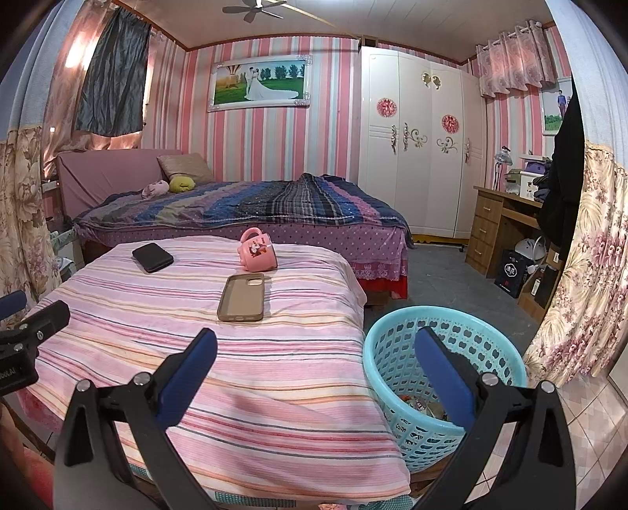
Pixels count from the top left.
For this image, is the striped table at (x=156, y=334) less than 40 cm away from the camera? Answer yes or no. yes
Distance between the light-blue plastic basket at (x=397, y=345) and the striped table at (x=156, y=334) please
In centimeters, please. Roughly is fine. My estimate is 38 cm.
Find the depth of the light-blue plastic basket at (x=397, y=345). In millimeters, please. It's about 375 mm away.
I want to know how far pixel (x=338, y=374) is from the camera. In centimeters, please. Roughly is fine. Maybe 25 cm.
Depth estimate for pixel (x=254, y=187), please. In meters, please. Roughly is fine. That's 1.92 m.
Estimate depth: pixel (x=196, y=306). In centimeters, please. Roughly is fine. Around 37 cm.
